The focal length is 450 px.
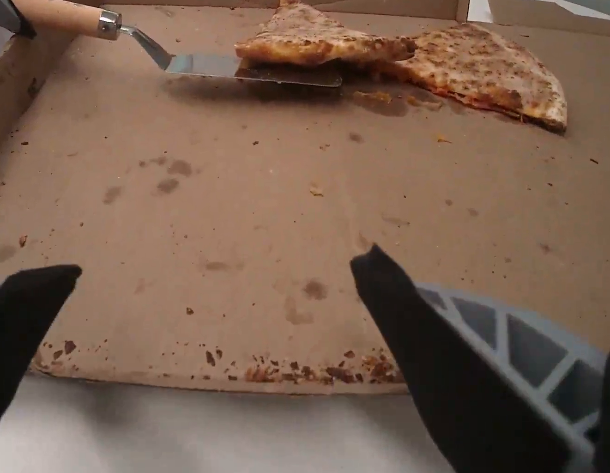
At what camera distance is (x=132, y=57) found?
34.4 centimetres

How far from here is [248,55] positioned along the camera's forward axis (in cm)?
32.1

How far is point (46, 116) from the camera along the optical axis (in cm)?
27.1

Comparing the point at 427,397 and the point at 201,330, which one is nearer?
the point at 427,397

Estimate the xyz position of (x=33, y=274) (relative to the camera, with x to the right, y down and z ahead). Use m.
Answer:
(-0.059, 0.010, 0.092)

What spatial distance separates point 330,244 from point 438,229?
6.2 centimetres

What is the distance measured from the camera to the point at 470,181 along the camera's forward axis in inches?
11.32

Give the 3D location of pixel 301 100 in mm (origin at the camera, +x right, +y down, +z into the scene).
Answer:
(1, -99, 328)

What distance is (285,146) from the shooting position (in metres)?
0.286

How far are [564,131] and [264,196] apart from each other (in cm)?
24.5

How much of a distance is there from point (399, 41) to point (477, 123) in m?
0.089

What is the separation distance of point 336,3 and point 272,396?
16.86 inches

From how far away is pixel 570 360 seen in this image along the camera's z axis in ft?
0.248

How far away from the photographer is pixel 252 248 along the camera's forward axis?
0.734 ft

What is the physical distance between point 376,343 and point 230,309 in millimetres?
62

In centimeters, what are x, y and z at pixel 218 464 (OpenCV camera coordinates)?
(-2.8, 7.9, 15.6)

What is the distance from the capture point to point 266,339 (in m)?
0.192

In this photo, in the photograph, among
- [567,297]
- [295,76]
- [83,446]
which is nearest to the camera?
[83,446]

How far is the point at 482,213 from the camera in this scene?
26.8cm

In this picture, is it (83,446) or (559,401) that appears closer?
(559,401)

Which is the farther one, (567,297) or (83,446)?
(567,297)

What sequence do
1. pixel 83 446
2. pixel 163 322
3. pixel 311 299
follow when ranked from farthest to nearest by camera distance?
pixel 311 299
pixel 163 322
pixel 83 446

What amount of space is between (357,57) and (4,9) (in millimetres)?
255
